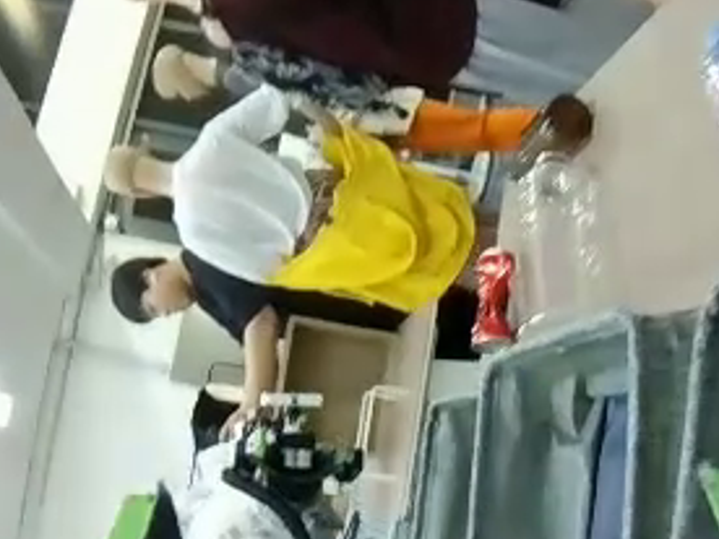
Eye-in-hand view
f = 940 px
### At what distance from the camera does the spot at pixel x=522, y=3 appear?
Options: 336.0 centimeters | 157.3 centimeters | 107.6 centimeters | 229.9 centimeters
229.9 centimeters

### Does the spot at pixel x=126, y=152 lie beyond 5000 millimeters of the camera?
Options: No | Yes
No

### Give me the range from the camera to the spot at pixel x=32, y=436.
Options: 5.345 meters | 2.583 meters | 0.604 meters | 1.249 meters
5.345 meters

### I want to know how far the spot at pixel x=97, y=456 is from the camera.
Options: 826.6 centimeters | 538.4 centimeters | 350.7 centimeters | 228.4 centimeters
538.4 centimeters

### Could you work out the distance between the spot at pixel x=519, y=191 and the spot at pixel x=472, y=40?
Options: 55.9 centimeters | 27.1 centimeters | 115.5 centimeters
115.5 centimeters

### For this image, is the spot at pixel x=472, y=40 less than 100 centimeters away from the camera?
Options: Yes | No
No

